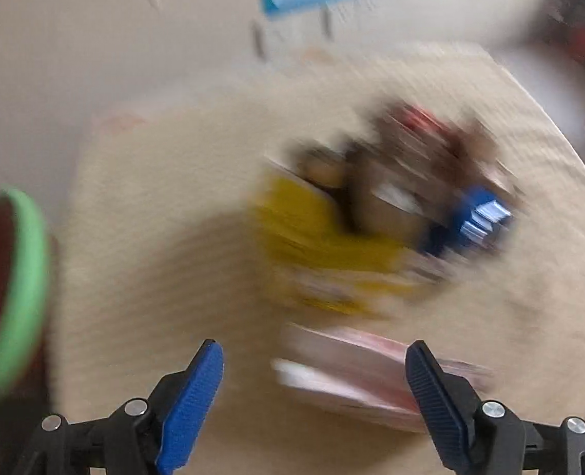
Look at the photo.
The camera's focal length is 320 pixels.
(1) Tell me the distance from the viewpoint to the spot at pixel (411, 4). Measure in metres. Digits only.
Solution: 0.66
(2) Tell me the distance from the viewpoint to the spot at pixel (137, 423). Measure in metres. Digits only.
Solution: 0.06
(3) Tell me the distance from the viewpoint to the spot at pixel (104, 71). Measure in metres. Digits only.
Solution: 0.41
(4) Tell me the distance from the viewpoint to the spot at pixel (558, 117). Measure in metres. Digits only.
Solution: 0.88
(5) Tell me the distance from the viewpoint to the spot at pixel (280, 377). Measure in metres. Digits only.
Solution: 0.17
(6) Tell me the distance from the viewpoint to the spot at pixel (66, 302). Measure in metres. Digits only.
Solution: 0.20
